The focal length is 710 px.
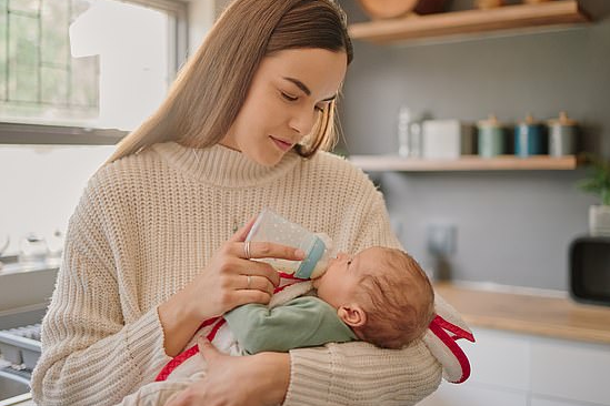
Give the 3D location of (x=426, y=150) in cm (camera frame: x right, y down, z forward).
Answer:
(55, -24, 321)

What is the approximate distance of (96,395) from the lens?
1.25 m

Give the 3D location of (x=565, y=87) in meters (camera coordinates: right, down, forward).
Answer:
(1.12, -0.50, 3.04)

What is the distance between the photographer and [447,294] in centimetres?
307

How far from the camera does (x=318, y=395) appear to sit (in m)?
1.17

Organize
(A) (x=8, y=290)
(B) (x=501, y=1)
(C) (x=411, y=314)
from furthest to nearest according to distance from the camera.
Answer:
(B) (x=501, y=1) → (A) (x=8, y=290) → (C) (x=411, y=314)

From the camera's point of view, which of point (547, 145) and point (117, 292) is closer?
point (117, 292)

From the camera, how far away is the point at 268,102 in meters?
1.29

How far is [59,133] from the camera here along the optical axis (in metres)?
2.72

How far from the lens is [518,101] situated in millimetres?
3138

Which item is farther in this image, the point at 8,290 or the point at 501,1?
the point at 501,1

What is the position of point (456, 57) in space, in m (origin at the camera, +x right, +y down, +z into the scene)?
(0.70, -0.68, 3.27)

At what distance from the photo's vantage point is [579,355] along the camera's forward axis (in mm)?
2472

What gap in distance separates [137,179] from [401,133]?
7.20 feet

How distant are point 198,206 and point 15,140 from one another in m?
1.45

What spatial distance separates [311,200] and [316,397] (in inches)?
17.7

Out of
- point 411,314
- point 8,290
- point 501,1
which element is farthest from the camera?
point 501,1

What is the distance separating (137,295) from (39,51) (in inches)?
66.2

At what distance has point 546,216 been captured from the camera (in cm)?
310

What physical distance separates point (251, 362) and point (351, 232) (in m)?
0.41

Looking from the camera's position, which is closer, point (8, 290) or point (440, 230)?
point (8, 290)

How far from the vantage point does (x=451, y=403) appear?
271 centimetres

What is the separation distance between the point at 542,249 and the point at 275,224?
2.16 meters
